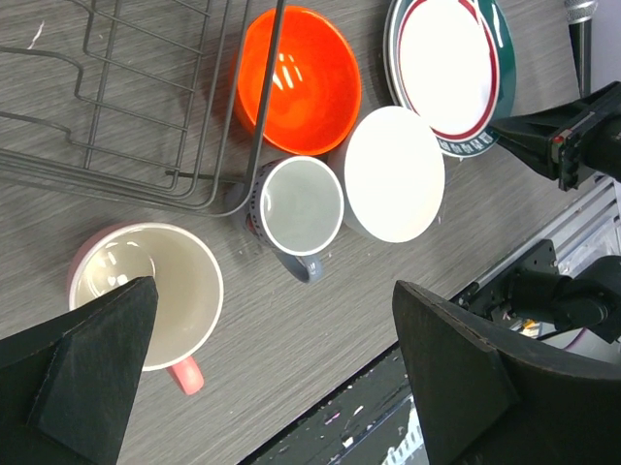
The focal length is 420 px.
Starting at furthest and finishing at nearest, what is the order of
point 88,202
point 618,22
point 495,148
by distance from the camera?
point 618,22 > point 495,148 > point 88,202

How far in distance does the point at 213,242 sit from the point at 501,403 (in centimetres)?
29.3

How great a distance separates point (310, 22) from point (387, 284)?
0.27 metres

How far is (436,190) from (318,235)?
0.15 metres

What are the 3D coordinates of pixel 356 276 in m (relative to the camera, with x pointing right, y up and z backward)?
(0.046, -0.045, -0.433)

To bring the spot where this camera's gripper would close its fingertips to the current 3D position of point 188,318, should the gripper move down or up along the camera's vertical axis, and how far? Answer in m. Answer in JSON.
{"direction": "down", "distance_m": 0.035}

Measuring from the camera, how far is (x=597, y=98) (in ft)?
1.45

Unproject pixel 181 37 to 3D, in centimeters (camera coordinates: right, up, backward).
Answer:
(-10.1, 15.4, -32.2)

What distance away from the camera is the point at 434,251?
1.624 feet

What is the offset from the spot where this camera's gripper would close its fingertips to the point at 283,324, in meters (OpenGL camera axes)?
(-0.011, -0.066, -0.239)

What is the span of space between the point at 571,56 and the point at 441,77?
296mm

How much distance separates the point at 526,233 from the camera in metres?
0.60

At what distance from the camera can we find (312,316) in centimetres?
40.5

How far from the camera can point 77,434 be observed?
88mm

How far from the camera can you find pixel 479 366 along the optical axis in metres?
0.09

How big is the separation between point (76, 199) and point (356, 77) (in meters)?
0.24

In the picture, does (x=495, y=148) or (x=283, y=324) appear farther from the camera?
(x=495, y=148)

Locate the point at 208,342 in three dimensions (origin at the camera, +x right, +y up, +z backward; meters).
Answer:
(-0.087, -0.093, -0.347)

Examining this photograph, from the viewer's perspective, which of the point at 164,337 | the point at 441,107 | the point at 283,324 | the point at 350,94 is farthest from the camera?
the point at 441,107

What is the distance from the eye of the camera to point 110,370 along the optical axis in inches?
4.16

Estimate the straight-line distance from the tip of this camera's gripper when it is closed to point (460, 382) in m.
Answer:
0.07

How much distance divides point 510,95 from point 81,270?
510 millimetres

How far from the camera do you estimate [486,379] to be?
0.274ft

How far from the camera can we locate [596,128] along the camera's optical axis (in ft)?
1.36

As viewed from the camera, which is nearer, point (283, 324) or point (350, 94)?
point (350, 94)

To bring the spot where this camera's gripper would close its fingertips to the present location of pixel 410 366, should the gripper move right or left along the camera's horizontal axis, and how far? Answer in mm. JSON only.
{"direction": "right", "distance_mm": 45}

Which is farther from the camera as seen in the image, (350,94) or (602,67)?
(602,67)
